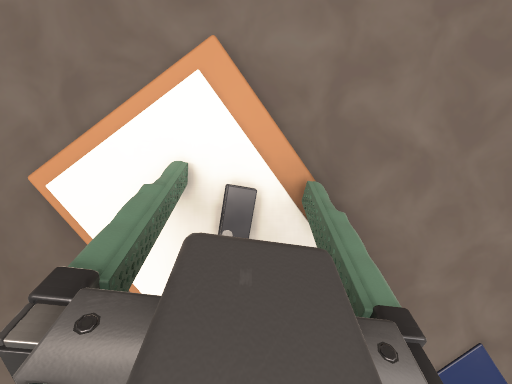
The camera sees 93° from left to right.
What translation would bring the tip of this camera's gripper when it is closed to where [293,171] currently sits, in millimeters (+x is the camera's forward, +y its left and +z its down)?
(6, -33, -8)

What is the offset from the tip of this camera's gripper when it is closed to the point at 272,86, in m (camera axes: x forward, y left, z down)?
(0.002, -0.018, -0.067)

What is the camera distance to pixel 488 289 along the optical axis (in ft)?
0.67

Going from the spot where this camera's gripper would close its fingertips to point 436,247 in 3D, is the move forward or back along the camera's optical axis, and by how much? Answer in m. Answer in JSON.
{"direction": "forward", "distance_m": 0.026}

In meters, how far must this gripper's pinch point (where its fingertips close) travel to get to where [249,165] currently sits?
0.01

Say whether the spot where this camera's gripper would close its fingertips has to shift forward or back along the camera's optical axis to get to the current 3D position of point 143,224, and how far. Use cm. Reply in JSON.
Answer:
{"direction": "back", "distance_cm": 7.0}

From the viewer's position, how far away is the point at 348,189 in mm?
184

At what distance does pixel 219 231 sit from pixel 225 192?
0.093 feet

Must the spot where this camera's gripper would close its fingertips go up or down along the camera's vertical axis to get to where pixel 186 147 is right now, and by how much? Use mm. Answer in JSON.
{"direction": "up", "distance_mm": 24}

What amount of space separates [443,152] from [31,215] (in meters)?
0.30

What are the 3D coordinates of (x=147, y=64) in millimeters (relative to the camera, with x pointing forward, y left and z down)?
(163, 73, -86)

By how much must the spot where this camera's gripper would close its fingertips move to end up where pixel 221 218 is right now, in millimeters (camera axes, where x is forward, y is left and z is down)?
(3, 18, 25)

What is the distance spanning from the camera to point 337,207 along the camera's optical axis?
0.18 m

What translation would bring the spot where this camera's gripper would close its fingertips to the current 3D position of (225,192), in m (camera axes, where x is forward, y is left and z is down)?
(0.000, 0.015, 0.007)

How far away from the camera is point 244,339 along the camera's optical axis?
32mm

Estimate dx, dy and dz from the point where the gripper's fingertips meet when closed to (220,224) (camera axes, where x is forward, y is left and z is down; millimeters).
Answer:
(3, 19, 30)

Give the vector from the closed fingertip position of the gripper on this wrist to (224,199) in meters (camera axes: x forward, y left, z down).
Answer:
(0.001, 0.016, 0.012)

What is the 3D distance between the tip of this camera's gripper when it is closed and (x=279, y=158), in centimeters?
2.9

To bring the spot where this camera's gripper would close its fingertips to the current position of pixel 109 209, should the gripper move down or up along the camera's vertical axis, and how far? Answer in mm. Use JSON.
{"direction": "down", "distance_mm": 19}
